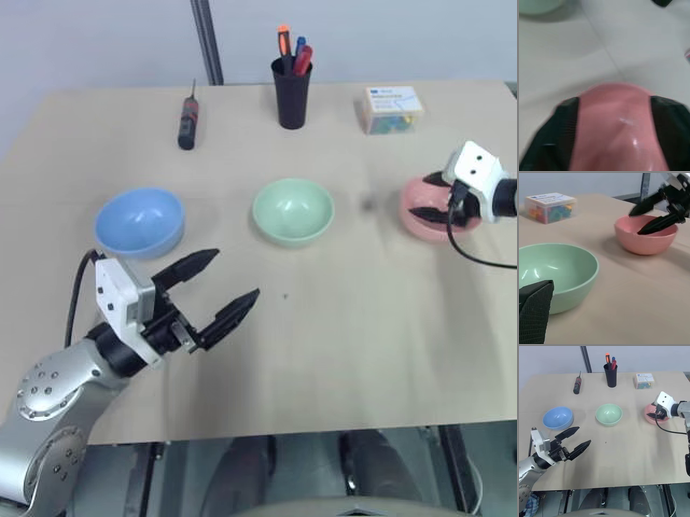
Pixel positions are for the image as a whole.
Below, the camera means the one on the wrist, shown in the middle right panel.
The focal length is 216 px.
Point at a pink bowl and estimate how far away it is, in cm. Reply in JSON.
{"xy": [644, 243], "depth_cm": 40.4}
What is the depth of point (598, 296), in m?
0.32
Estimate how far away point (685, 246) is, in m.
0.50
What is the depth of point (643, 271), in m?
0.39
